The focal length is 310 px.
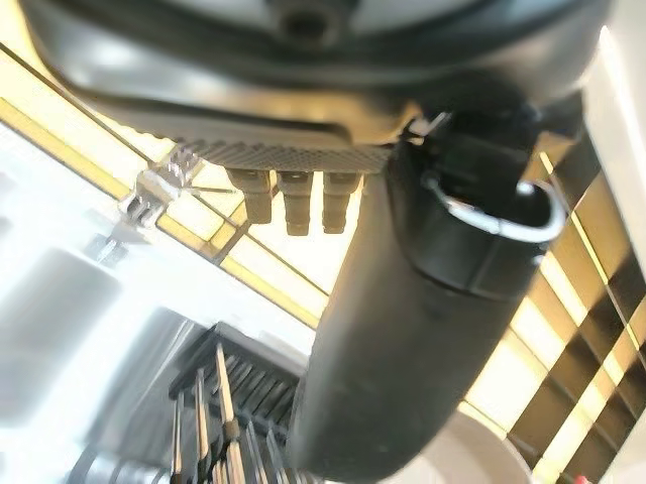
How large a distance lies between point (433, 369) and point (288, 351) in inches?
14.47

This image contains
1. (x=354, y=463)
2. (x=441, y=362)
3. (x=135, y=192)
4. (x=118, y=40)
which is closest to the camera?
(x=118, y=40)

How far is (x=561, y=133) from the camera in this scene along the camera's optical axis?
5.8 centimetres

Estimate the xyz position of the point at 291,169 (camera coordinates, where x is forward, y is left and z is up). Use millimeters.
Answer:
(82, 12, 24)

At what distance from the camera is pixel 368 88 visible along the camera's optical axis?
0.157ft

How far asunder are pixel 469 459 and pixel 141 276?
383mm

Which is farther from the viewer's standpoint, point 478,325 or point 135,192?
point 135,192

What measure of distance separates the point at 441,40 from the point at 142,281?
37.3 cm

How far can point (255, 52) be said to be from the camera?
0.044m

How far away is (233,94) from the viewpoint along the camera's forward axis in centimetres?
5.0

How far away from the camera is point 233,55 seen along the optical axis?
0.146 ft

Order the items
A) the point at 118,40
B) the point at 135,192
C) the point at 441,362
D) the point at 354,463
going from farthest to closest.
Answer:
the point at 135,192
the point at 354,463
the point at 441,362
the point at 118,40

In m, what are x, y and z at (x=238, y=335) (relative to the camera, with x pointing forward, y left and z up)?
(0.372, 0.118, -0.093)

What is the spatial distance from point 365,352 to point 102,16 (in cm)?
7.2

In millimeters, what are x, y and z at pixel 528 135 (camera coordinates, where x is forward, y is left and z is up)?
(54, -33, 21)

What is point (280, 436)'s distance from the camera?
1.131ft

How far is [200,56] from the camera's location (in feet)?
0.147

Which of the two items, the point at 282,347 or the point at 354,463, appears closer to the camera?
the point at 354,463

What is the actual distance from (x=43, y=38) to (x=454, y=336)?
8.2 cm

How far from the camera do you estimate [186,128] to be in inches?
2.39

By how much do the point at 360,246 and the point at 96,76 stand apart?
53 millimetres

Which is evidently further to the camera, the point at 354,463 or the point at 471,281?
the point at 354,463

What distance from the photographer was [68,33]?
42 millimetres
